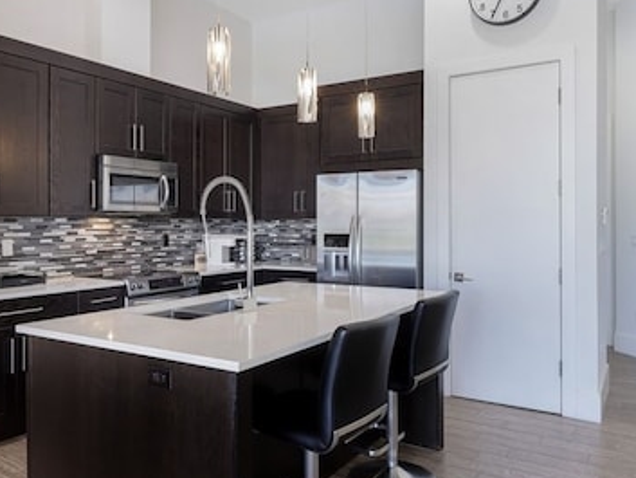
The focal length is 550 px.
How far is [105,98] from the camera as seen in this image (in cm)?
406

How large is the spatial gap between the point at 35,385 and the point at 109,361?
1.57ft

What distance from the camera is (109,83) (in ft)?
13.4

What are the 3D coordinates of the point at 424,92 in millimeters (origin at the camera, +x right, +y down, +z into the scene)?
(832, -1161, 4358)

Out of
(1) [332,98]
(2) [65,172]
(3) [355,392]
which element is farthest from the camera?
(1) [332,98]

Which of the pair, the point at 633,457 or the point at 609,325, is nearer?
the point at 633,457

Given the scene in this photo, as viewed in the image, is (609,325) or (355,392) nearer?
(355,392)

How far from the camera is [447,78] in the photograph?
4.21 metres

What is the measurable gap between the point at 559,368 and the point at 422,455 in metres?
1.33

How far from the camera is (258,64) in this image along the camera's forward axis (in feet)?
20.7

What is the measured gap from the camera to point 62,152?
3.76 metres

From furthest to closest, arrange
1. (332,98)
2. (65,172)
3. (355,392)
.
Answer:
1. (332,98)
2. (65,172)
3. (355,392)

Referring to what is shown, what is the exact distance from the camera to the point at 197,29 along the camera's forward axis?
18.3 ft

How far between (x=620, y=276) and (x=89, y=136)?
5158mm

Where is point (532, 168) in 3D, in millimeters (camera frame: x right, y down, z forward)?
(1504, -502, 3942)

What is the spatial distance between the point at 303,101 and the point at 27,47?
2046 millimetres

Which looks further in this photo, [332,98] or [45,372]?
[332,98]

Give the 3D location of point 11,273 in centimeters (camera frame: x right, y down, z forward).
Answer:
(-215, 24, 375)

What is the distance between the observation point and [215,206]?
5293mm

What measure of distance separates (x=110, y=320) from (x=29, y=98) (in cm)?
211

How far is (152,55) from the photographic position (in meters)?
5.14

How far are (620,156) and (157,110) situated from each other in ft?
14.7

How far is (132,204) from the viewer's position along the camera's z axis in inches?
167
